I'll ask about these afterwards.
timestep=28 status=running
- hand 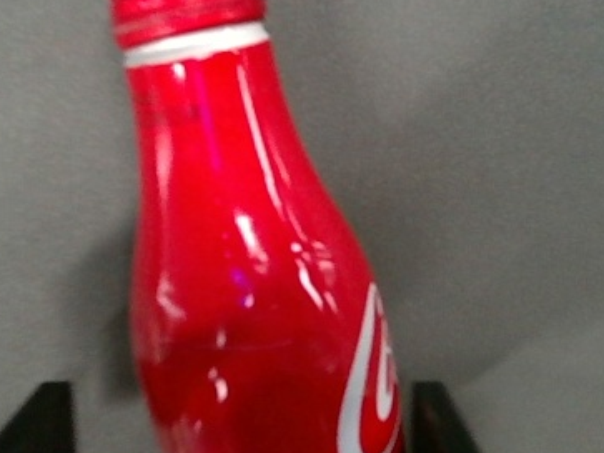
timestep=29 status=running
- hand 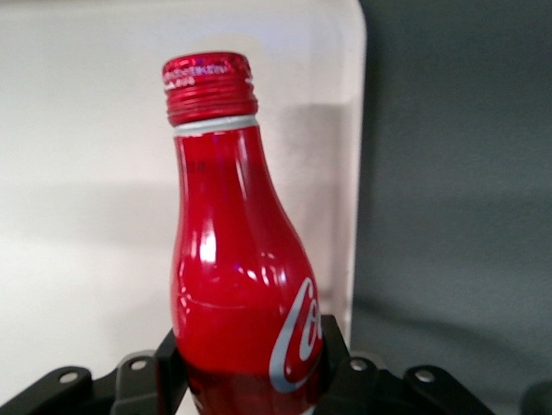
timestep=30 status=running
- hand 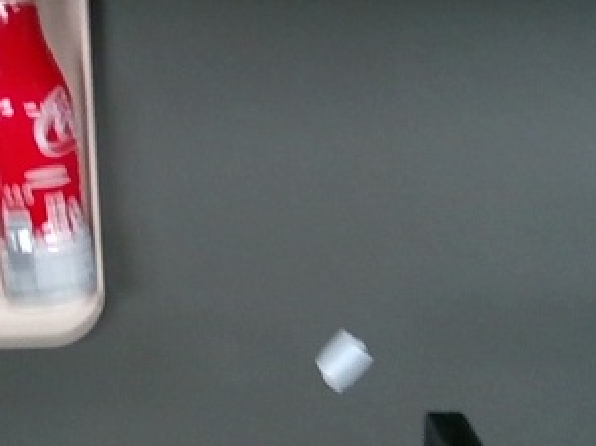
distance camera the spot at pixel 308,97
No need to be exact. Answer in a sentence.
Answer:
The depth is 47 cm.
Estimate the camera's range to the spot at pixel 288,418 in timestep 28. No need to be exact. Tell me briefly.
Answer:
Approximately 12 cm.
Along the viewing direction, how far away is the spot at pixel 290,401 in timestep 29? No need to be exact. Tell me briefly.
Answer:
12 cm from the camera.
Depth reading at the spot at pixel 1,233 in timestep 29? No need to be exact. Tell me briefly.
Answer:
Roughly 21 cm from the viewpoint.
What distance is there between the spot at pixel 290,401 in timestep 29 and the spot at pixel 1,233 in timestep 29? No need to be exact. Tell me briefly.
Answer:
Roughly 20 cm in a straight line.
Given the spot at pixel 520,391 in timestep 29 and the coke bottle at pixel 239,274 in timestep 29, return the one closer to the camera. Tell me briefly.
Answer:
The coke bottle at pixel 239,274 in timestep 29.
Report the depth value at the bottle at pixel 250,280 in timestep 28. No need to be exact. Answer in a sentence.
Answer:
That's 12 cm.
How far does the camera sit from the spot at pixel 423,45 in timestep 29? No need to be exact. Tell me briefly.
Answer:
16 cm, roughly.
